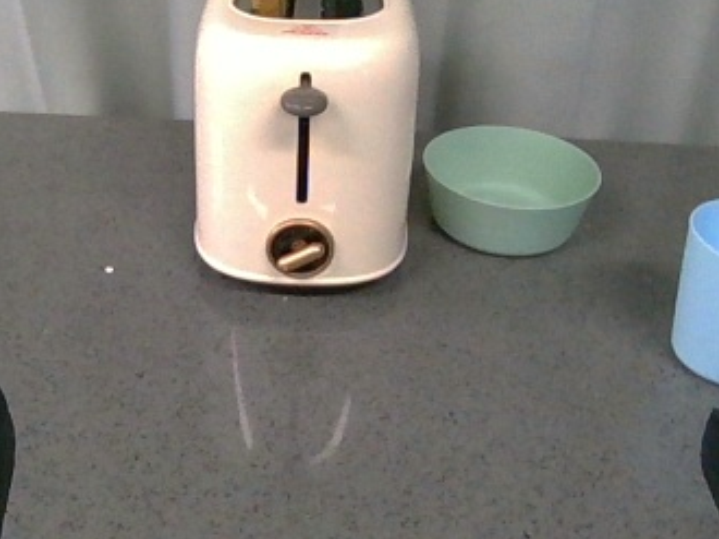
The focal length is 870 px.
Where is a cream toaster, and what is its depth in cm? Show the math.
Location: (301, 94)
Endpoints: (195, 116), (415, 116)
Size in pixels = 415 − 195 = 220 px
Real size ≈ 12.3 cm
Distance = focal length × real size / size in pixels = 870 × 12.3 / 220 = 48.6 cm
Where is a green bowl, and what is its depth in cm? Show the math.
Location: (508, 188)
Endpoints: (430, 190), (595, 190)
Size in pixels = 595 − 430 = 165 px
Real size ≈ 11.7 cm
Distance = focal length × real size / size in pixels = 870 × 11.7 / 165 = 61.7 cm
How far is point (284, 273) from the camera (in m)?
0.511
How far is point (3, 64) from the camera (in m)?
0.752
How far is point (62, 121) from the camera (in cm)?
77.2
